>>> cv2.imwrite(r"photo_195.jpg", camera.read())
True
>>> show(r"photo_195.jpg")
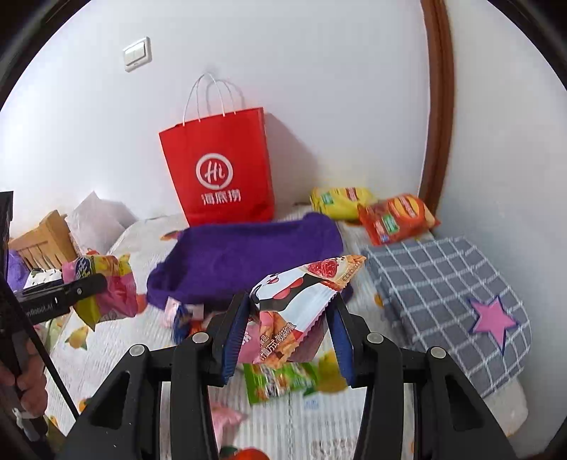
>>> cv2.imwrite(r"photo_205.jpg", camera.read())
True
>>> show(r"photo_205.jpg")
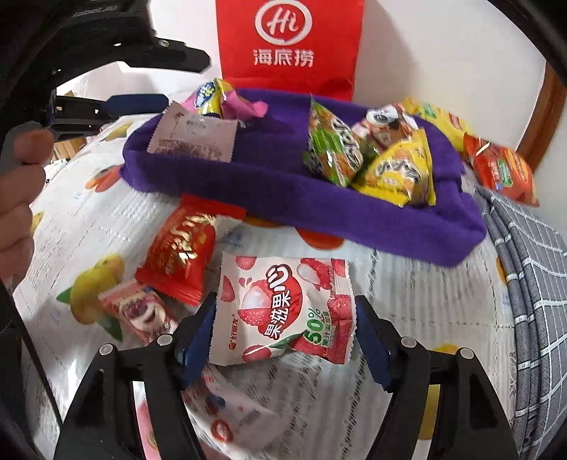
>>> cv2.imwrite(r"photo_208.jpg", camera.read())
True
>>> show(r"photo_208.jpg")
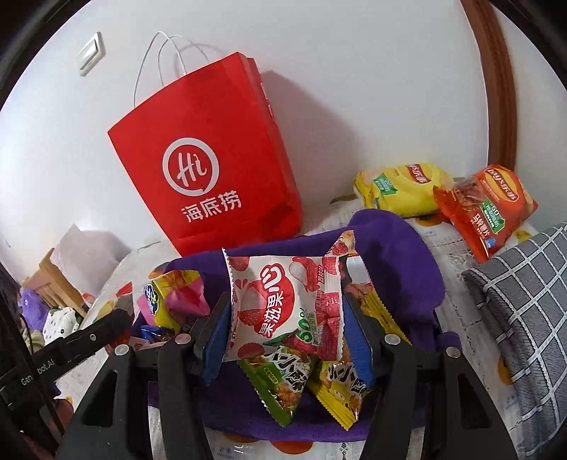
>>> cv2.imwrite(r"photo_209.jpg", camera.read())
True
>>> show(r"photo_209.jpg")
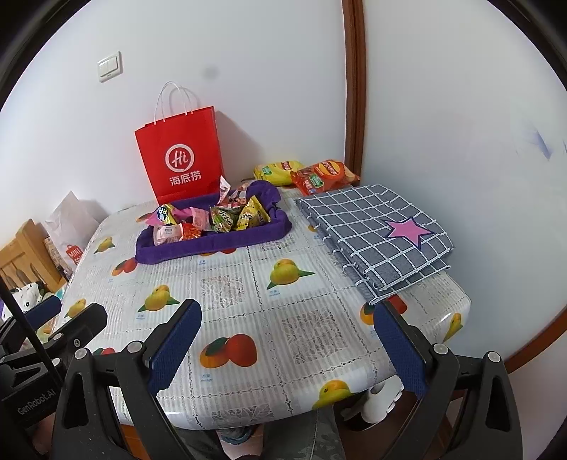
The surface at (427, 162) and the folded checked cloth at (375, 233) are 0.27 m apart.
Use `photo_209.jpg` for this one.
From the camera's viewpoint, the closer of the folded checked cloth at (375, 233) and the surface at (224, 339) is the surface at (224, 339).
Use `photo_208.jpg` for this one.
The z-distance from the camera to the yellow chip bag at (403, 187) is 0.28 m.
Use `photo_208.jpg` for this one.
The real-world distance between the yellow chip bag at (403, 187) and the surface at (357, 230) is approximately 0.11 m.
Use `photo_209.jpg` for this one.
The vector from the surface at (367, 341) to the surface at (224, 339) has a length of 0.21 m.
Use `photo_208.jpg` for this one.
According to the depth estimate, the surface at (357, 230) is 0.25 m from the camera.
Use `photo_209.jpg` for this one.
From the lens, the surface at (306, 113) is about 0.66 m away.
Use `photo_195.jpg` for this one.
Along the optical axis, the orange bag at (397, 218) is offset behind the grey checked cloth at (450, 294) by 0.15 m.
